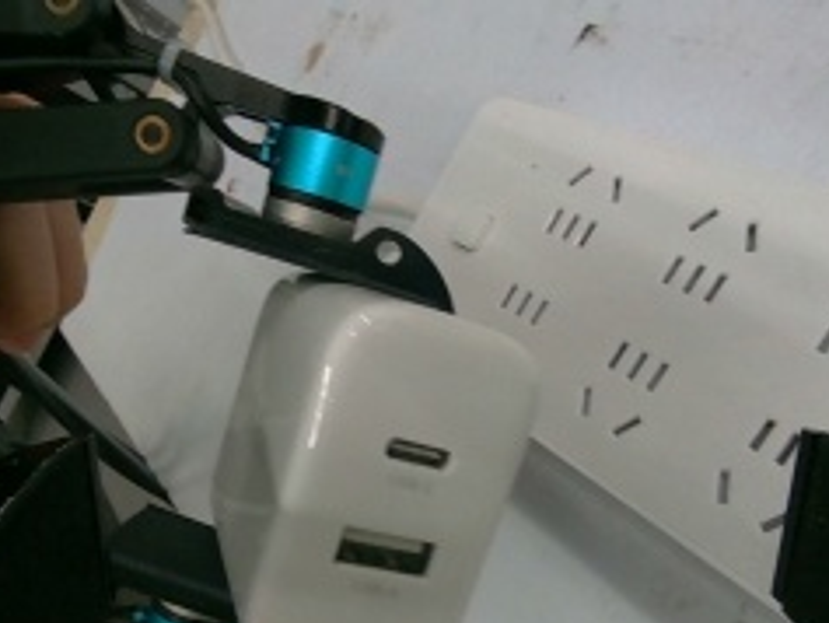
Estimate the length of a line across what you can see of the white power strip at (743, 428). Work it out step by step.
Actual size ≈ 8.8 cm
Edge pixels: (708, 558), (809, 190)
Size in pixels = √((809 − 708)² + (558 − 190)²) = 382 px
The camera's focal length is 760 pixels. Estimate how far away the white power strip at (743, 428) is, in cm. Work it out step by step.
Distance = focal length × actual size / size in pixels = 760 × 8.8 / 382 = 17.5 cm
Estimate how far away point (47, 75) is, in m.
0.093
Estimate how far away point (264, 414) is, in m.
0.089
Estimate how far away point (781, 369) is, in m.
0.169
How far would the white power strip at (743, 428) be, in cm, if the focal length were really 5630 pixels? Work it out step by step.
Distance = focal length × actual size / size in pixels = 5630 × 8.8 / 382 = 129.7 cm
